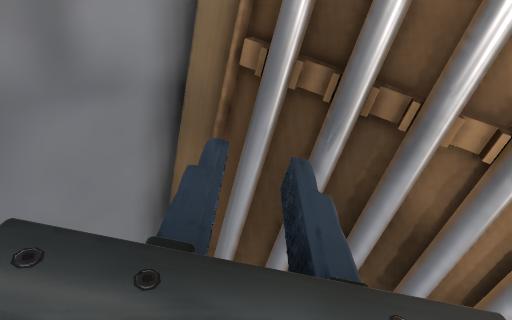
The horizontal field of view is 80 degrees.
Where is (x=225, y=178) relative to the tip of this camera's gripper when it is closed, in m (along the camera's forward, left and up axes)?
(0.090, 0.024, -0.012)

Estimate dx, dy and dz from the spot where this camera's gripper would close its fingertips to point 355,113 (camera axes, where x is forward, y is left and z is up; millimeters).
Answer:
(7, -52, 27)

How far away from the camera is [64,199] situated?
0.560ft

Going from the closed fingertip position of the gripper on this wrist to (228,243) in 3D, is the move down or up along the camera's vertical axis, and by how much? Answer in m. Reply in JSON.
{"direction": "down", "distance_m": 0.060}

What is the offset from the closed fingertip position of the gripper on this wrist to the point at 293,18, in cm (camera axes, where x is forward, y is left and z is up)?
(-0.2, -1.8, 7.2)

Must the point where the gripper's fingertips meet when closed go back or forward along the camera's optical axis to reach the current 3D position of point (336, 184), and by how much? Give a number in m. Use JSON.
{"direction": "forward", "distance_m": 0.056}

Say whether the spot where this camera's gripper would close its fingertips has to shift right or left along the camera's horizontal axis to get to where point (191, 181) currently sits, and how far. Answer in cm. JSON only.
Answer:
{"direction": "left", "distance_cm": 2.3}

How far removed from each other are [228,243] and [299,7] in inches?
6.52

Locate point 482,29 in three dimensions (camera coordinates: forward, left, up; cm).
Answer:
(12.6, -9.3, 5.4)

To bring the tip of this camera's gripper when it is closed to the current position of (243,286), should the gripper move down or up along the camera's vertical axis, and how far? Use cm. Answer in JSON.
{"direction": "down", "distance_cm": 2.2}

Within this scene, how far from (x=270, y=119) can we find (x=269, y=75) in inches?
1.00

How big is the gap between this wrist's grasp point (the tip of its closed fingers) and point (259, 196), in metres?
0.09

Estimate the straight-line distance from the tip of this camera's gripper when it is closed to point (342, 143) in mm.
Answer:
52

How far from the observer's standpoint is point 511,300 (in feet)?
0.55

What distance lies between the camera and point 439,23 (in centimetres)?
15.2

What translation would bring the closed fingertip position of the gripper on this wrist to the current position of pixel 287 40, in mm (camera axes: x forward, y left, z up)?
(3, -16, 64)

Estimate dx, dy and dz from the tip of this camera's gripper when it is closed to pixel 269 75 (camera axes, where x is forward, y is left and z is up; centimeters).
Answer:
(1.4, -0.7, 4.9)

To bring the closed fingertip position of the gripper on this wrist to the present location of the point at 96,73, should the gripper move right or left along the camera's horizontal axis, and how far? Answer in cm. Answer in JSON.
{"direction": "left", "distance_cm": 8.1}

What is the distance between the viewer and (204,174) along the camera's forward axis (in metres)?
0.11
